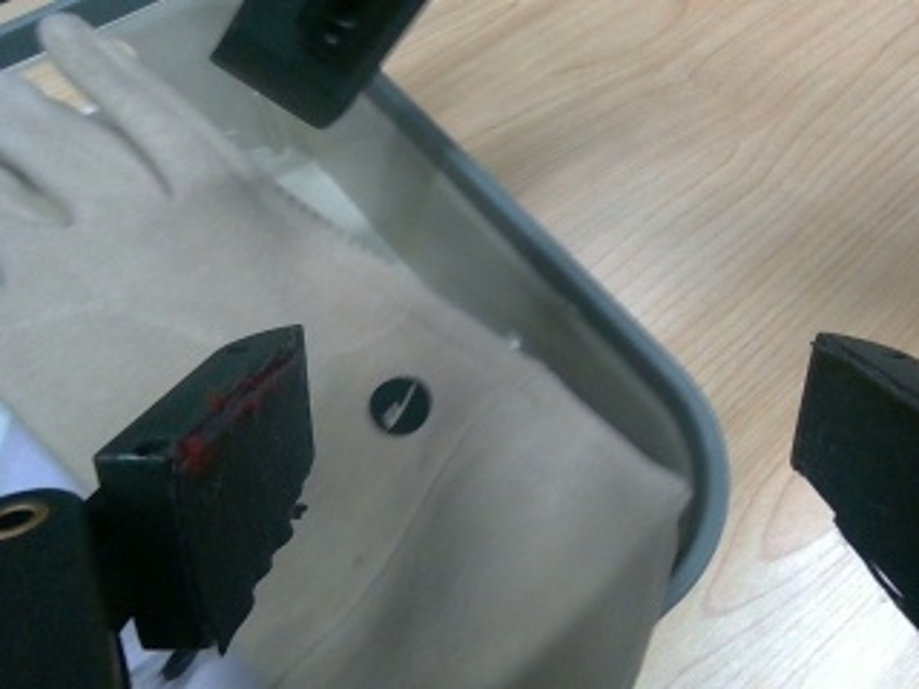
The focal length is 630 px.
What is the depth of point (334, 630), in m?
0.11
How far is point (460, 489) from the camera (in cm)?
12.4
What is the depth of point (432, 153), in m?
0.19
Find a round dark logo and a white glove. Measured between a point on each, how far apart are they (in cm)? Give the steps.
Round dark logo: pixel (400, 403), depth ≈ 14.1 cm
White glove: pixel (472, 564), depth ≈ 11.3 cm
Difference across the image ≈ 3.2 cm
Depth difference = 14.1 - 11.3 = 2.8 cm
Straight-line distance = sqrt(difference across the image^2 + depth difference^2) = sqrt(3.2^2 + 2.8^2) = 4.3 cm
